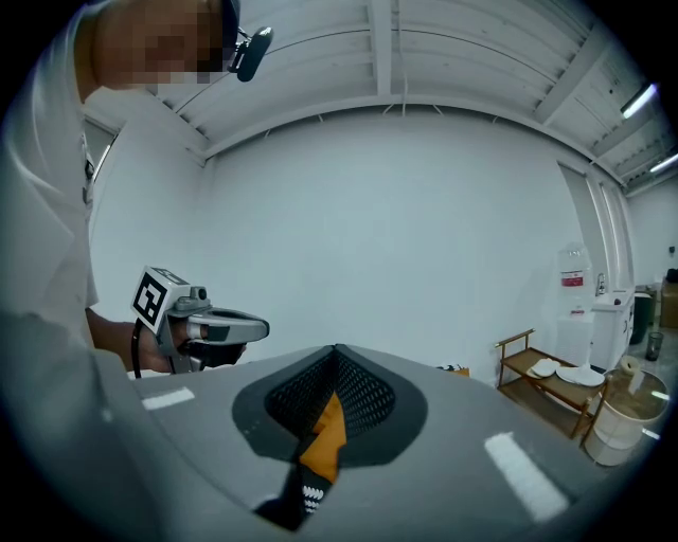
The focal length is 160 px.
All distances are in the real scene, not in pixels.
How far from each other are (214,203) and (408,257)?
6.042 ft

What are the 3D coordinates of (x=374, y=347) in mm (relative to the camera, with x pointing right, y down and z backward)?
(232, 504, -952)

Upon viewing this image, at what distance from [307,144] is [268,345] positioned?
5.543ft

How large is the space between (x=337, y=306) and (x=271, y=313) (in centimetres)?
49.8

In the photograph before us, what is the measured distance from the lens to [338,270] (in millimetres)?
1040

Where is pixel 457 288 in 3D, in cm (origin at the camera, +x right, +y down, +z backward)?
(76.0, 12.2, -88.2)

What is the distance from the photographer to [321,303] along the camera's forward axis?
3.423 feet

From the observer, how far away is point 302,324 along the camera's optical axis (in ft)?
3.461

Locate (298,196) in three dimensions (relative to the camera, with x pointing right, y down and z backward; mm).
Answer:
(-308, -561, -1141)

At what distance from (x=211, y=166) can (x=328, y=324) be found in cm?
212.6

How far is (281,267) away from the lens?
111.8 cm

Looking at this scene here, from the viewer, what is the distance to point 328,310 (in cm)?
103.0

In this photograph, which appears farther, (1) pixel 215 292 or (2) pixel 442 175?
(1) pixel 215 292

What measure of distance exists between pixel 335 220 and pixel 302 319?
0.716m

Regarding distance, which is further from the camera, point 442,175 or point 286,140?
point 286,140

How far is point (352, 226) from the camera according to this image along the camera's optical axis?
1047mm

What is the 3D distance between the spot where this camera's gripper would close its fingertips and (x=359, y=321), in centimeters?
93.5

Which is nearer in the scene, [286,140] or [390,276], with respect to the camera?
[390,276]

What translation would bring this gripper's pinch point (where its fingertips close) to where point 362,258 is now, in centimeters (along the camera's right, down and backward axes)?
(16.4, -12.2, -91.0)

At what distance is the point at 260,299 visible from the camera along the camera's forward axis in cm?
112.9

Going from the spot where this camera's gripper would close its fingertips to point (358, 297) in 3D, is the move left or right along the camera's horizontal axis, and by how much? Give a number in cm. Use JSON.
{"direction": "right", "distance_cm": 13.6}

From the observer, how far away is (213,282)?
122.9 centimetres

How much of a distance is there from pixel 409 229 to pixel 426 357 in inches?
33.21

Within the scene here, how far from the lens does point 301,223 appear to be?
111.7cm

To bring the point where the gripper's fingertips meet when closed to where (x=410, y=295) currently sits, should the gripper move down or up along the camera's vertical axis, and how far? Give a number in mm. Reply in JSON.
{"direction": "down", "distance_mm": 112}
